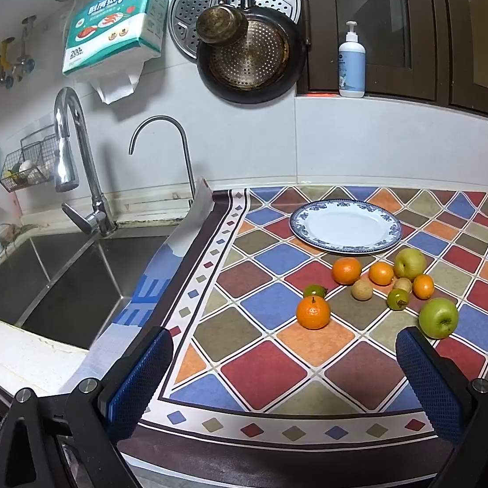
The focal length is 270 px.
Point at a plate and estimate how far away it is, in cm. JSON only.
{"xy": [345, 243], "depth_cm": 46.7}
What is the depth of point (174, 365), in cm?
26.7
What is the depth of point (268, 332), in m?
0.310
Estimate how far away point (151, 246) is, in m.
0.536
